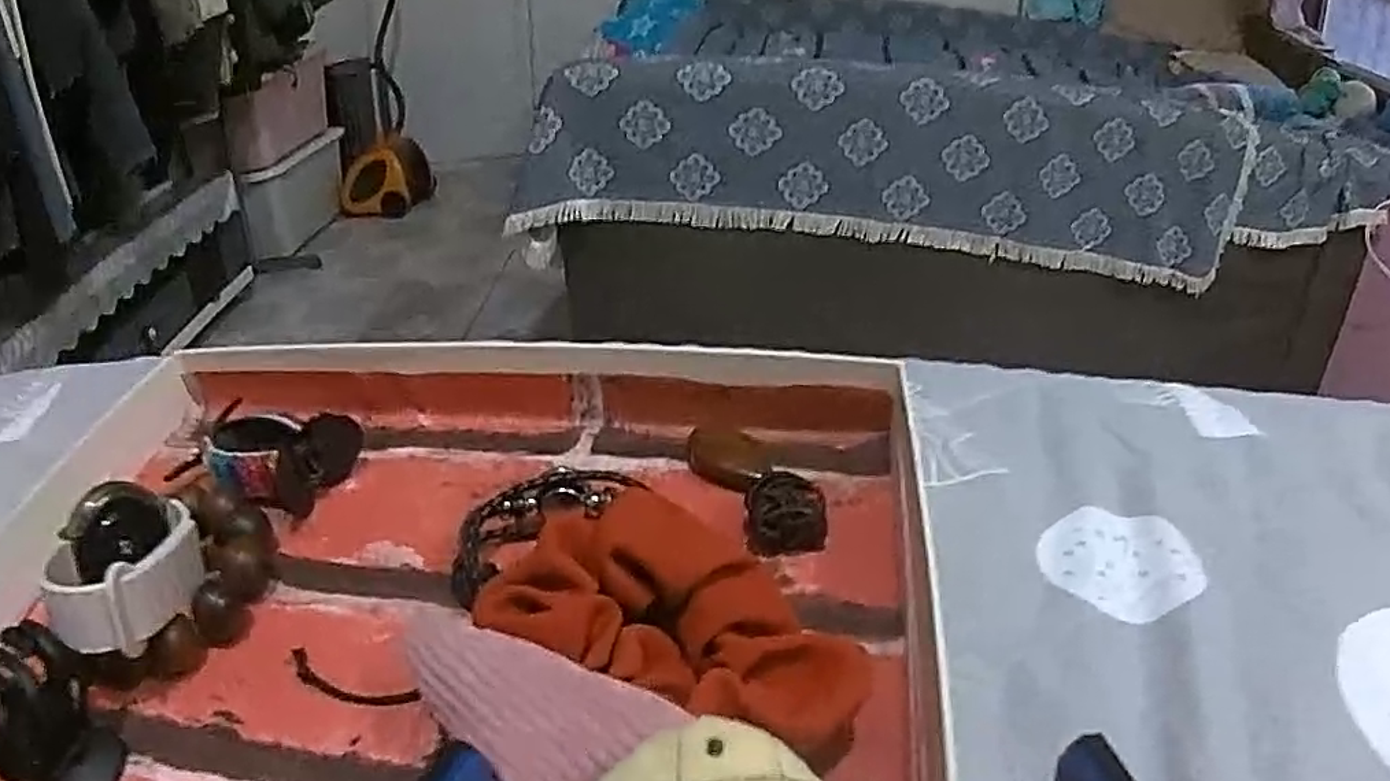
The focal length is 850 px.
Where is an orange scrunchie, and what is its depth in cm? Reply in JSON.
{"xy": [739, 655], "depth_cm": 19.5}
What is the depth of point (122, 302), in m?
1.592
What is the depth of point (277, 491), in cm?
27.0
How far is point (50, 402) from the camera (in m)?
0.344
